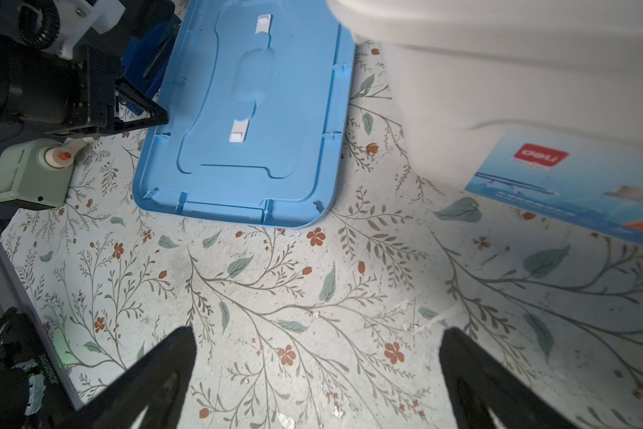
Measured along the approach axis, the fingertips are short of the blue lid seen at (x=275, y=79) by 25.8 centimeters.
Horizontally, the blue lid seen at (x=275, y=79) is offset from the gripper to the left.
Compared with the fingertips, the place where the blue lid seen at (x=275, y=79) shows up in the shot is higher.
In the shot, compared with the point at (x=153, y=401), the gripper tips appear higher.
